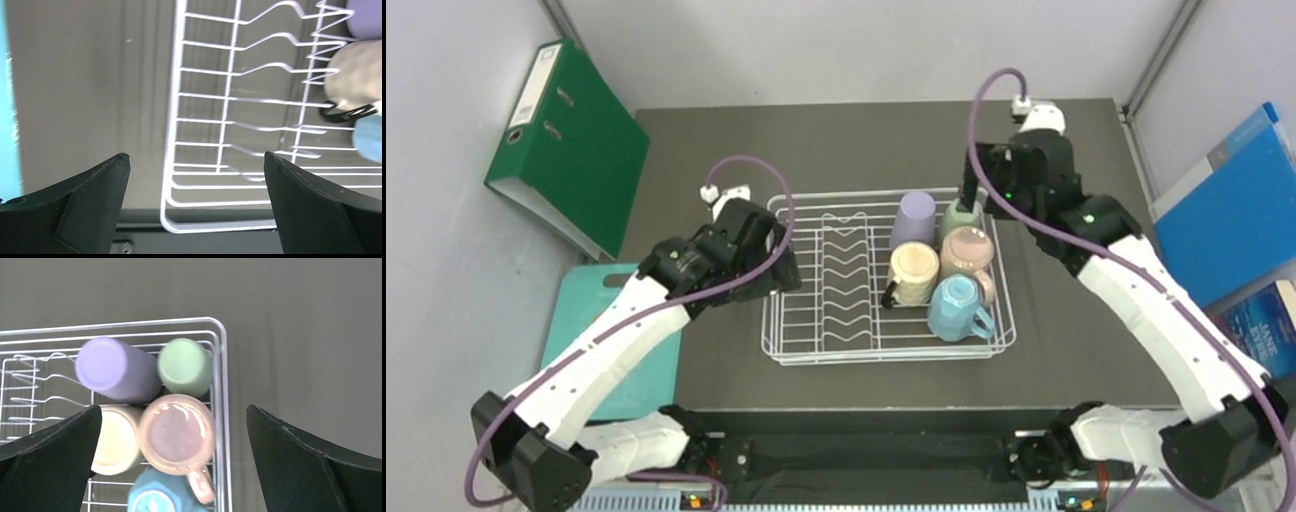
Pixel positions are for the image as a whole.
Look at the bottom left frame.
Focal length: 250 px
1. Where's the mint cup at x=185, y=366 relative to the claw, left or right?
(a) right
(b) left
a
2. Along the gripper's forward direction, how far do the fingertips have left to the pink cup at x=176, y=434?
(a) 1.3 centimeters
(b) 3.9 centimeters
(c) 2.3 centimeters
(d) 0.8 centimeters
b
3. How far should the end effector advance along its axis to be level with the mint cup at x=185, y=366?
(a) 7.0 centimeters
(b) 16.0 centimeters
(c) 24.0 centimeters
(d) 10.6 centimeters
d
